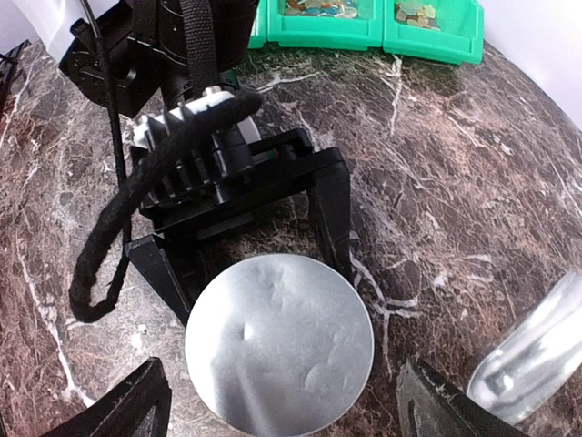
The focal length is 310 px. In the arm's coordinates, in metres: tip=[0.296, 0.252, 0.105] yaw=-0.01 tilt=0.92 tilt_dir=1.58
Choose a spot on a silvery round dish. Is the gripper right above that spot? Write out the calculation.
Silvery round dish: pixel (279, 346)
Spot straight below the gripper: (285, 375)
Error right in the image ≈ -0.003 m
Error up in the image ≈ 0.013 m
Image right, in the arm's axes = (cos(yaw), sin(yaw)) = (cos(-0.01), sin(-0.01)) = (1.000, -0.010)
Image up, in the arm's axes = (-sin(yaw), cos(yaw)) = (0.010, 1.000)
Move = error right * image right + error up * image up = -0.003 * (1.000, -0.010) + 0.013 * (0.010, 1.000) = (-0.003, 0.013) m
Goal = tip + move = (0.296, 0.252) + (-0.003, 0.013) = (0.293, 0.265) m
Length of the move = sqrt((-0.003)^2 + 0.013^2) = 0.013 m
Lined up (within 0.02 m)? 0.013 < 0.02, so yes
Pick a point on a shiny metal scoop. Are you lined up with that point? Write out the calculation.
Shiny metal scoop: pixel (526, 369)
Spot straight below the gripper: (285, 375)
Error right in the image ≈ 0.148 m
Error up in the image ≈ -0.017 m
Image right, in the arm's axes = (cos(yaw), sin(yaw)) = (cos(-0.01), sin(-0.01)) = (1.000, -0.010)
Image up, in the arm's axes = (-sin(yaw), cos(yaw)) = (0.010, 1.000)
Move = error right * image right + error up * image up = 0.148 * (1.000, -0.010) + (-0.017) * (0.010, 1.000) = (0.148, -0.018) m
Goal = tip + move = (0.296, 0.252) + (0.148, -0.018) = (0.444, 0.234) m
Length of the move = sqrt(0.148^2 + (-0.018)^2) = 0.149 m
Lined up (within 0.02 m)? 0.149 >= 0.02, so no
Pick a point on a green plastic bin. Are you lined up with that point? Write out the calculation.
Green plastic bin: pixel (457, 45)
Spot straight below the gripper: (285, 375)
Error right in the image ≈ 0.191 m
Error up in the image ≈ 0.298 m
Image right, in the arm's axes = (cos(yaw), sin(yaw)) = (cos(-0.01), sin(-0.01)) = (1.000, -0.010)
Image up, in the arm's axes = (-sin(yaw), cos(yaw)) = (0.010, 1.000)
Move = error right * image right + error up * image up = 0.191 * (1.000, -0.010) + 0.298 * (0.010, 1.000) = (0.194, 0.296) m
Goal = tip + move = (0.296, 0.252) + (0.194, 0.296) = (0.490, 0.548) m
Length of the move = sqrt(0.194^2 + 0.296^2) = 0.354 m
Lined up (within 0.02 m)? 0.354 >= 0.02, so no
